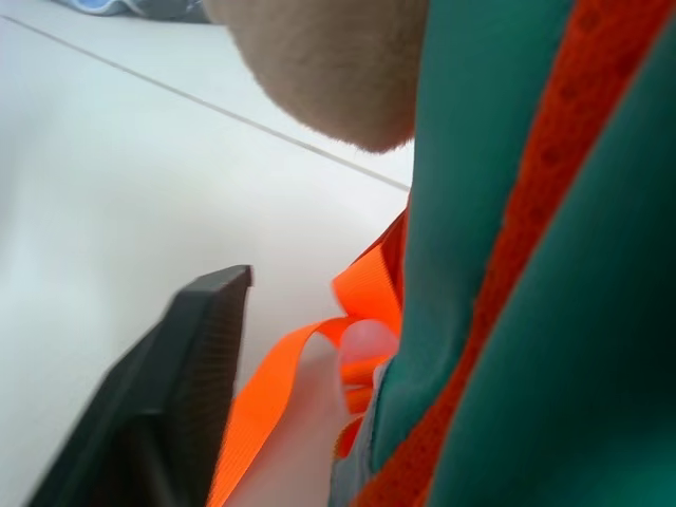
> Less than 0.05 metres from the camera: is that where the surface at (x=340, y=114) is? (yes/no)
no
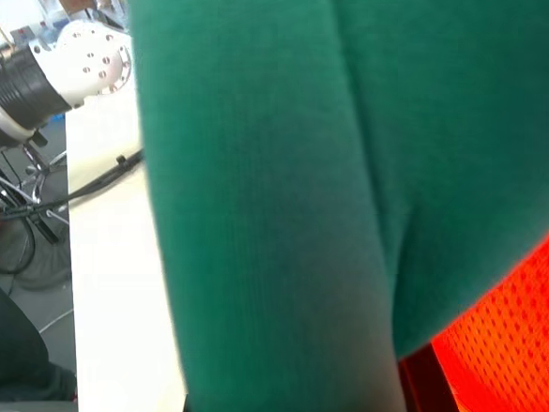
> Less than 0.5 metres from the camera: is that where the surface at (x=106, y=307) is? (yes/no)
yes
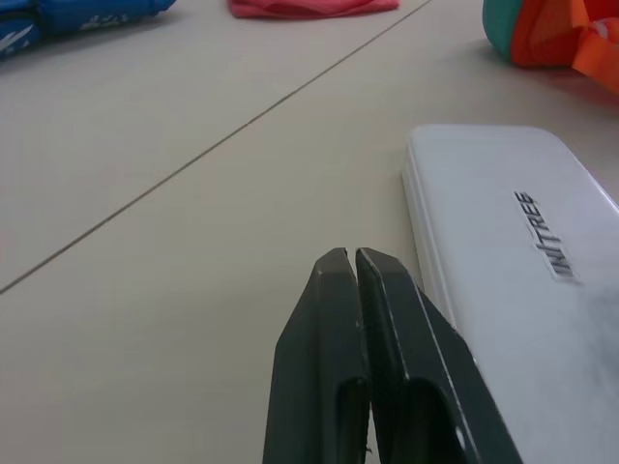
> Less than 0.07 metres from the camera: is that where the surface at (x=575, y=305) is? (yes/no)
no
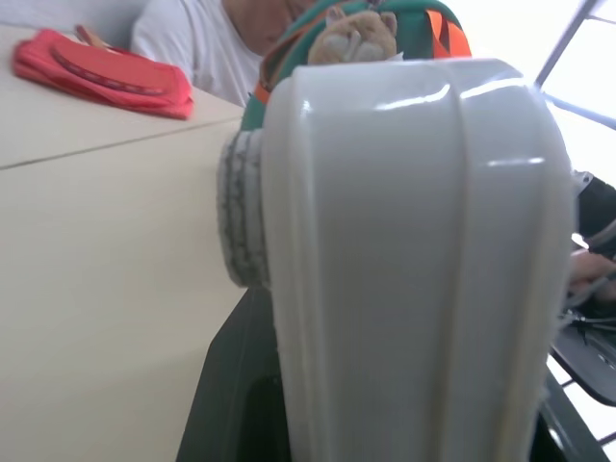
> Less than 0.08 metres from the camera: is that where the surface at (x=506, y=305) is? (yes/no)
yes
